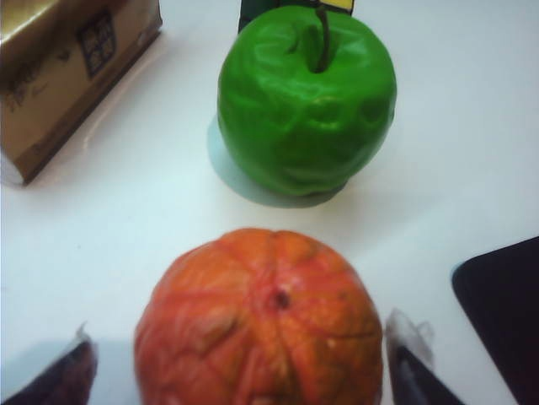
The gripper is lined up with the wrinkly orange-red orange once it moves 0.6 cm to the right and 1.5 cm up.
